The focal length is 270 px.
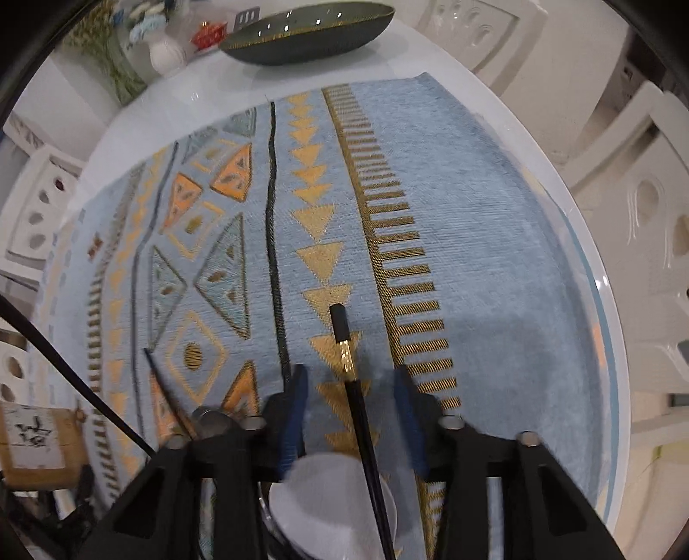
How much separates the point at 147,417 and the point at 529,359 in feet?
0.85

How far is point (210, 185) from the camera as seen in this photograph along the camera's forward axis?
195 mm

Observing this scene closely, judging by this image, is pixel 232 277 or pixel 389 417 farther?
pixel 232 277

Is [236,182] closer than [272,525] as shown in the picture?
No

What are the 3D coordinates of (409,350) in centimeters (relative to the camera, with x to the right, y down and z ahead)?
(3.4, 2.4, 13.5)

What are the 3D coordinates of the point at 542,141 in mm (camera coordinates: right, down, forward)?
(229, -192, 198)

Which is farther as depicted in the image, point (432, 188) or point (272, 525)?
point (432, 188)

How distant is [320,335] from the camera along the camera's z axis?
14.3cm

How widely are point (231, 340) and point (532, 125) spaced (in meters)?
0.40

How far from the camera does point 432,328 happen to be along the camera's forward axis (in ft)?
0.45

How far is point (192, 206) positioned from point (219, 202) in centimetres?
3.3

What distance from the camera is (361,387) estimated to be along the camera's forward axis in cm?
13.3

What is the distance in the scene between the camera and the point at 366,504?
4.58 inches

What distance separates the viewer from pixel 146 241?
18.7 centimetres

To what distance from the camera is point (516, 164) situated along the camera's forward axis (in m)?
0.16

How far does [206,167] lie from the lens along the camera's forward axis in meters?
0.20

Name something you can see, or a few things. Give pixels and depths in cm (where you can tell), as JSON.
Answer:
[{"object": "dark oval bowl", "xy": [309, 34]}, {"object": "labelled box", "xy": [34, 440]}, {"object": "blue patterned cloth", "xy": [473, 258], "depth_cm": 14.2}, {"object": "white round dish", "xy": [327, 496], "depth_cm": 12.0}, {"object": "white vase", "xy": [166, 54]}, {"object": "round white table", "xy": [435, 56]}]
